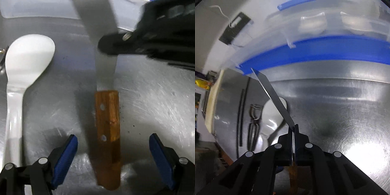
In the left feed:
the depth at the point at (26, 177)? 2.8 in.
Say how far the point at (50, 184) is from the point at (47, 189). 0.3 in.
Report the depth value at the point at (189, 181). 1.7 in.
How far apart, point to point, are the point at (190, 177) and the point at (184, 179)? 0.2 in.
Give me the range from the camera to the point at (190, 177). 1.8 in.
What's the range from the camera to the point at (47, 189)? 2.3 in.
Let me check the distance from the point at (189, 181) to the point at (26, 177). 4.3 in.
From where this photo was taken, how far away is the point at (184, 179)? 1.9 in.
